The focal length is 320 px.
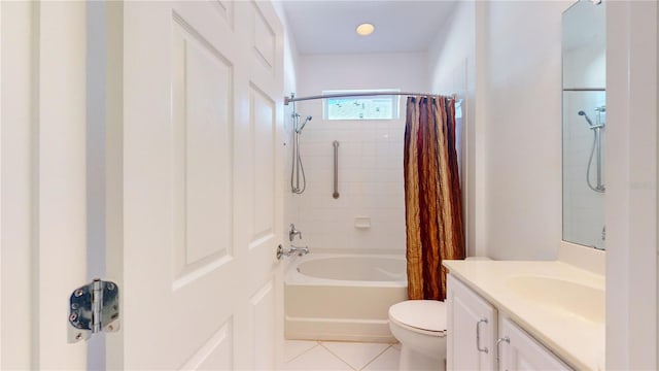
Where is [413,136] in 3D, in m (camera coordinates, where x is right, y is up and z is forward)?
(0.65, 0.38, 2.44)

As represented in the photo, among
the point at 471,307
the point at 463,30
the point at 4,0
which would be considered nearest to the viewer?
the point at 4,0

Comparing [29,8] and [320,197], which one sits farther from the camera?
[320,197]

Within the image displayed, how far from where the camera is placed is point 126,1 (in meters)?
0.50

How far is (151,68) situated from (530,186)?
5.64 ft

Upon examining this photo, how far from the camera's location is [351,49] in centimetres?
327

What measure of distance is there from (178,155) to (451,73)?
248 cm

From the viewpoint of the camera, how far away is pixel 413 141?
243cm

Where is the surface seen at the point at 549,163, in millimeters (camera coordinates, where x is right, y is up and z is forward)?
(1043, 105, 1498)

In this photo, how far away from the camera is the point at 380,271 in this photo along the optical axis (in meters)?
3.15

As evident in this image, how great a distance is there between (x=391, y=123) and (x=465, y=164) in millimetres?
1130

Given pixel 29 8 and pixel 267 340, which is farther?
pixel 267 340

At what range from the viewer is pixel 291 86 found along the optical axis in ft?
9.77

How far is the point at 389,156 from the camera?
326 centimetres

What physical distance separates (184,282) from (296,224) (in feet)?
8.36

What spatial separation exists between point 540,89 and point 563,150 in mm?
341

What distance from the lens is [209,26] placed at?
0.78 m

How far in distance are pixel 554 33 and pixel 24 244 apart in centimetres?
194

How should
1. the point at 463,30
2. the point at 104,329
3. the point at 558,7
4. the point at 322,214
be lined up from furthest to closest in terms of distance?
1. the point at 322,214
2. the point at 463,30
3. the point at 558,7
4. the point at 104,329

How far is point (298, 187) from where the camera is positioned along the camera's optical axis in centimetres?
321

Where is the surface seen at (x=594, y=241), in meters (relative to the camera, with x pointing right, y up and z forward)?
(1.05, -0.22, 1.25)

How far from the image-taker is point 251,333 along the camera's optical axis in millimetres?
1062

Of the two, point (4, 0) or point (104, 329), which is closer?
point (4, 0)
